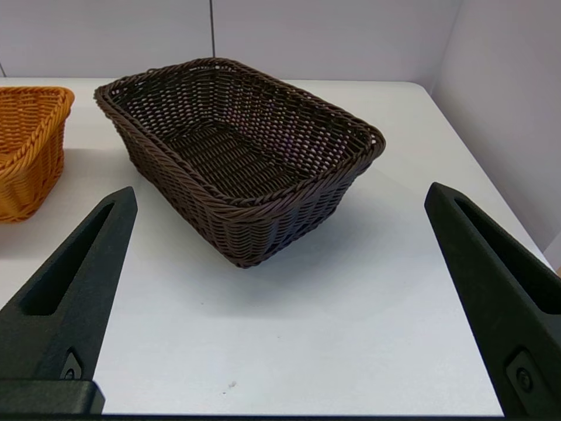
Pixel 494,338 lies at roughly 0.093 m from the camera.
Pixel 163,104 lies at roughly 0.454 m from the camera.
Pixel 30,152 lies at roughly 0.351 m from the camera.
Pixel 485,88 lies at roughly 0.540 m from the camera.
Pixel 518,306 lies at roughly 0.084 m from the camera.
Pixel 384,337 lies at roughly 0.294 m from the camera.
